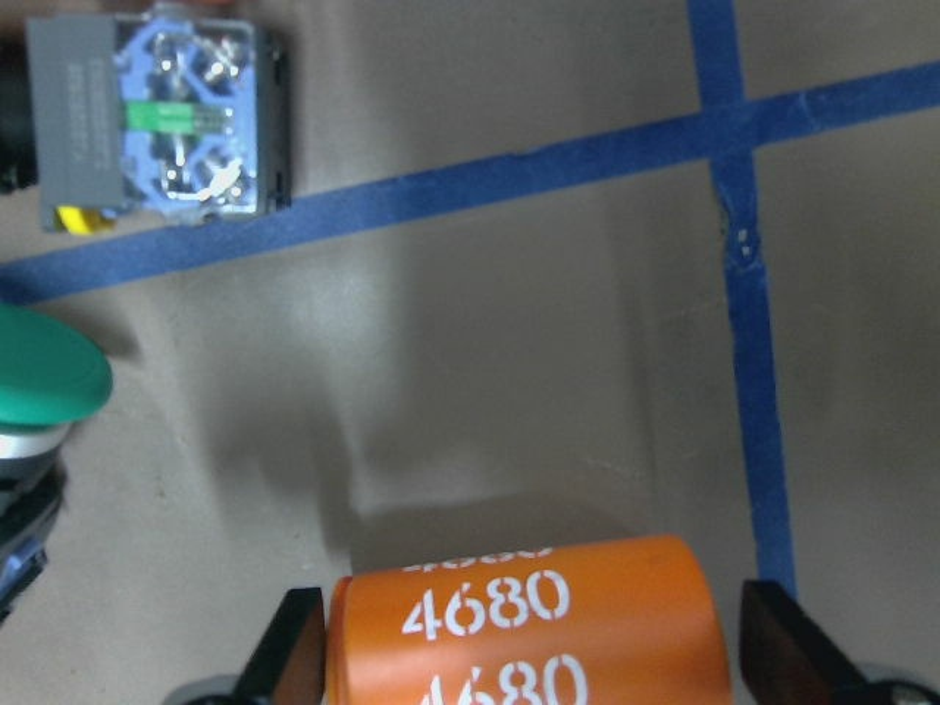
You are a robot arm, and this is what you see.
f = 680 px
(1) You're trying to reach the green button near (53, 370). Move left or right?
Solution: left
